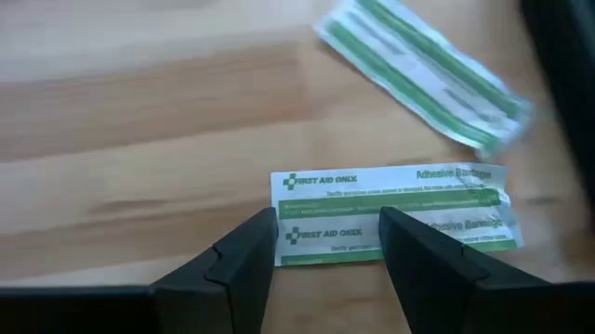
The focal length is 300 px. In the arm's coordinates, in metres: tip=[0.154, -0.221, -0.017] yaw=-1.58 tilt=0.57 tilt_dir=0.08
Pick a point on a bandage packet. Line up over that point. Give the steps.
Bandage packet: at (363, 202)
Going straight down, the gripper lands at: (331, 219)
Error right in the image ≈ 0.013 m
Error up in the image ≈ 0.006 m
Image right, in the arm's axes = (cos(yaw), sin(yaw)) = (cos(-1.58), sin(-1.58)) = (-0.009, -1.000)
Image up, in the arm's axes = (-sin(yaw), cos(yaw)) = (1.000, -0.009)
Move = error right * image right + error up * image up = 0.013 * (-0.009, -1.000) + 0.006 * (1.000, -0.009) = (0.006, -0.013) m
New position = tip + move = (0.154, -0.221) + (0.006, -0.013) = (0.160, -0.234) m
Length of the move = sqrt(0.006^2 + (-0.013)^2) = 0.014 m
Lined up before moving (within 0.02 m)? 0.014 < 0.02, so yes
